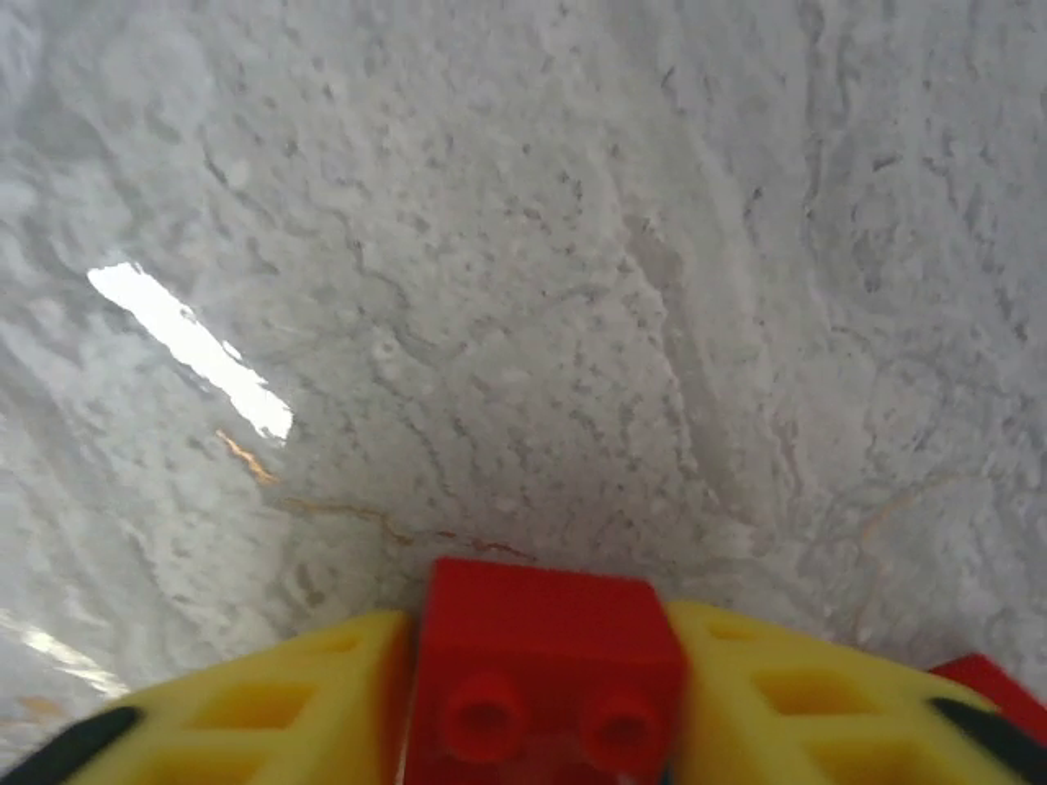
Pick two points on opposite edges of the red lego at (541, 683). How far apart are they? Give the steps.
True span ≈ 3.2 cm
Endpoints: (418, 669), (683, 701)
Span in the image = sqrt((683 - 418)^2 + (701 - 669)^2) = 267 px
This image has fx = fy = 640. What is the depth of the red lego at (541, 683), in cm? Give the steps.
Distance from the camera = focal length * true span / span in the image = 640 * 3.2 / 267 = 7.7 cm
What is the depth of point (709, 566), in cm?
9.4
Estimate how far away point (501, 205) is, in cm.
8.0
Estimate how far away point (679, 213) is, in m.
0.082
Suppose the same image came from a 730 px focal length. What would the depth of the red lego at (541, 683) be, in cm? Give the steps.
Distance from the camera = focal length * true span / span in the image = 730 * 3.2 / 267 = 8.7 cm
